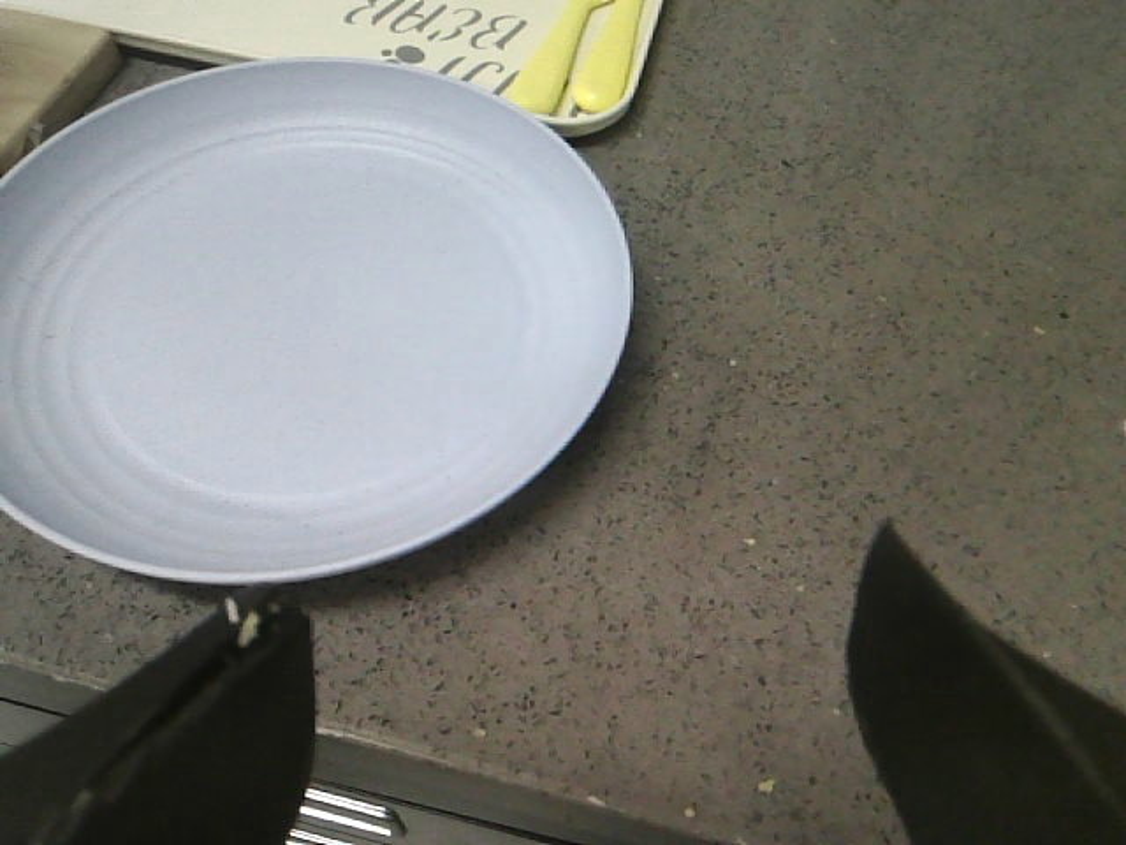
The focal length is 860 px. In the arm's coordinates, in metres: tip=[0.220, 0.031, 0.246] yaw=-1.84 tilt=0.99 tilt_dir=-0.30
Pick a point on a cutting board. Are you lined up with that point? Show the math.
Cutting board: at (57, 62)
Where the gripper would land if it went straight down: (557, 835)
Error right in the picture ~ -0.207 m
Error up in the picture ~ 0.286 m
Picture right, in the arm's axes = (cos(yaw), sin(yaw)) = (cos(-1.84), sin(-1.84)) = (-0.266, -0.964)
Picture up, in the arm's axes = (-sin(yaw), cos(yaw)) = (0.964, -0.266)
Move = error right * picture right + error up * picture up = -0.207 * (-0.266, -0.964) + 0.286 * (0.964, -0.266) = (0.331, 0.123) m
New position = tip + move = (0.220, 0.031) + (0.331, 0.123) = (0.551, 0.154) m
Distance to move = sqrt(0.331**2 + 0.123**2) = 0.353 m
Lined up (within 0.02 m)? 0.353 >= 0.02, so no
